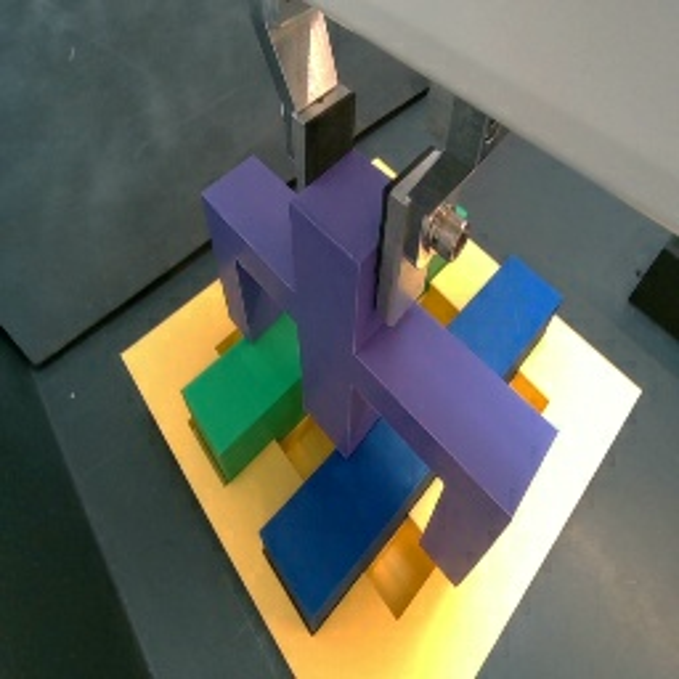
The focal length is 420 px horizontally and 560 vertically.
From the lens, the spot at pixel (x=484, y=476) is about 127 mm away.
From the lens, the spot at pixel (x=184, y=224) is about 356 mm away.
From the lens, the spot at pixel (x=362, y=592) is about 199 mm away.
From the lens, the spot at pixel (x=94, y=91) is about 316 mm away.
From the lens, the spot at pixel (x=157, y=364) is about 257 mm away.
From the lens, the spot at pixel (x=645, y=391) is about 315 mm away.
